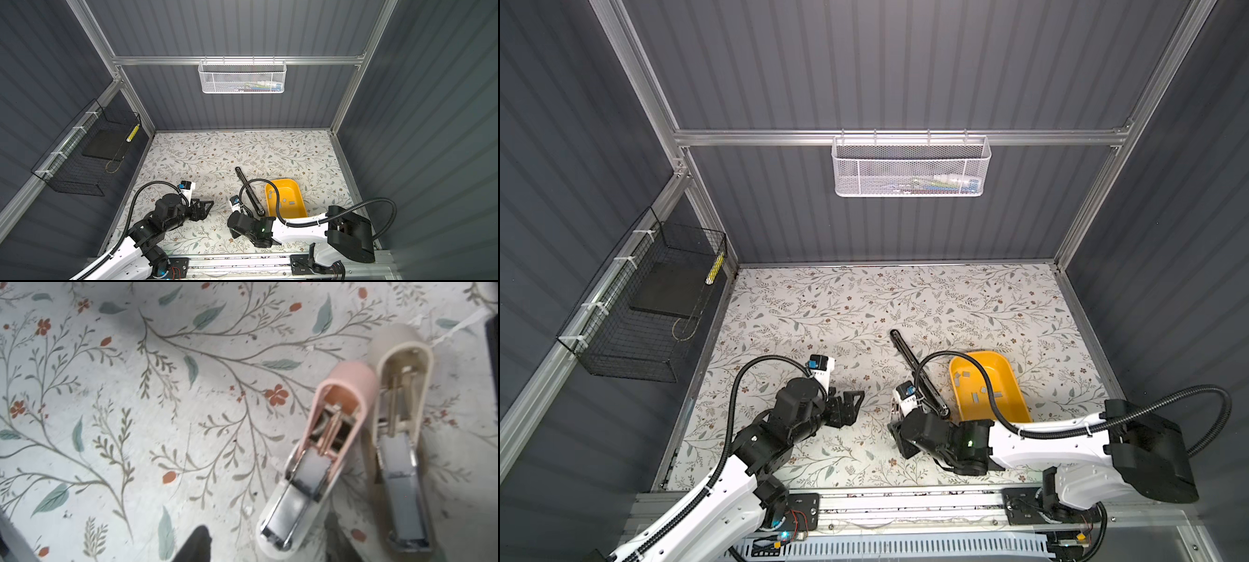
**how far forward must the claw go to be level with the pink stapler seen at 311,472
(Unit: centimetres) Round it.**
5 cm

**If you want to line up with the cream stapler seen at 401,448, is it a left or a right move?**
Right

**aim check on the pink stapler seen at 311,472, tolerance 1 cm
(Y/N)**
N

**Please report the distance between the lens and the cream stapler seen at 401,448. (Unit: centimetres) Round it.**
13 cm

